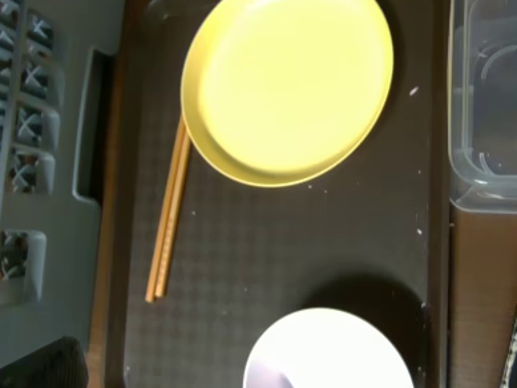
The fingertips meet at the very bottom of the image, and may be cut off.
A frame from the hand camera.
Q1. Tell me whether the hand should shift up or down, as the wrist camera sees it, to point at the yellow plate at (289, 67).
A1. up

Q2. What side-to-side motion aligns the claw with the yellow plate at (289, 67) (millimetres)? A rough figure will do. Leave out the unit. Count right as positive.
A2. -5

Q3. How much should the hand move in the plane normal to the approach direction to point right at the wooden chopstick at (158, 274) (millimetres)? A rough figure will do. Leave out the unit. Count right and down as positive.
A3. -124, 137

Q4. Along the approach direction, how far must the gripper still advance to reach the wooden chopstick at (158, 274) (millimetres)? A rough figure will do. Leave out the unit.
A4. 264

